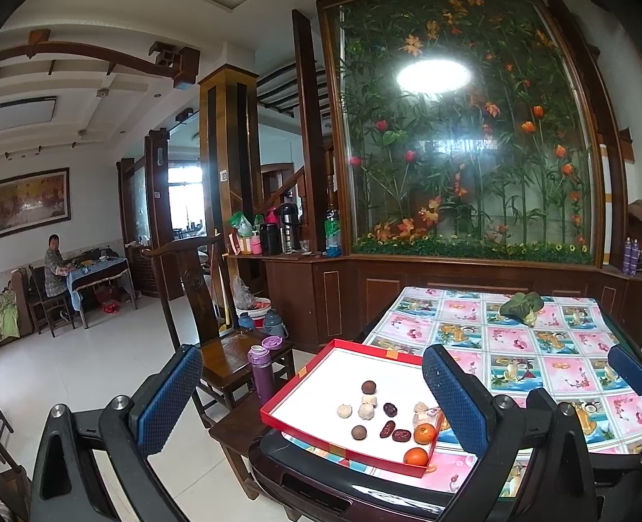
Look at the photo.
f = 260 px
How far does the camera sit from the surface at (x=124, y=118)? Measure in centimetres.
276.8 centimetres or so.

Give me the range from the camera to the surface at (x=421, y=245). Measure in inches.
63.3 inches from the camera.

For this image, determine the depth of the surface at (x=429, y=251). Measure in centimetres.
158.2 centimetres.

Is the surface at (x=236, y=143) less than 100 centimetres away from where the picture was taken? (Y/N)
N

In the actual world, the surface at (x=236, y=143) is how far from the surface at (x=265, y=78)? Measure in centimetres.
160.8 centimetres

